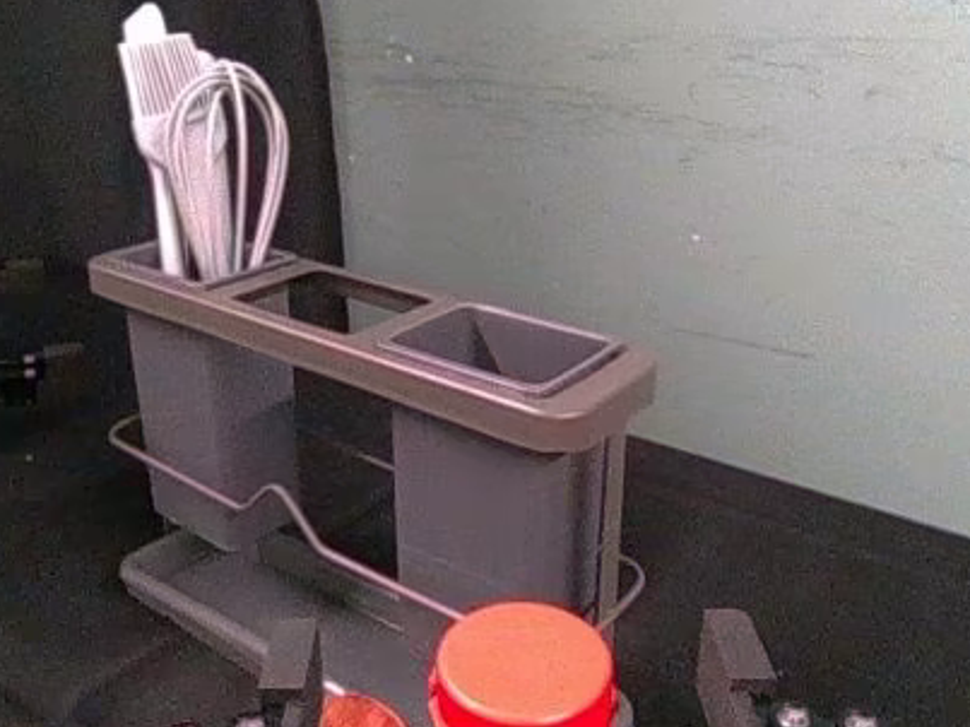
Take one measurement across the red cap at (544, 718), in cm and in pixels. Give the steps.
Physical size: about 2.8 cm
Opposite edges: (432, 718), (614, 718)
Size in the image = 614 - 432 = 182 px
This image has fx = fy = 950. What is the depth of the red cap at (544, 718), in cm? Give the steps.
Depth = focal length * physical size / size in the image = 950 * 2.8 / 182 = 14.6 cm
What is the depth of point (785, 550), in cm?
46.9
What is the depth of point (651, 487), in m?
0.527
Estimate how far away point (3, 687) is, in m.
0.385
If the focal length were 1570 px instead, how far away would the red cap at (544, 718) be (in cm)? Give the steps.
Depth = focal length * physical size / size in the image = 1570 * 2.8 / 182 = 24.2 cm
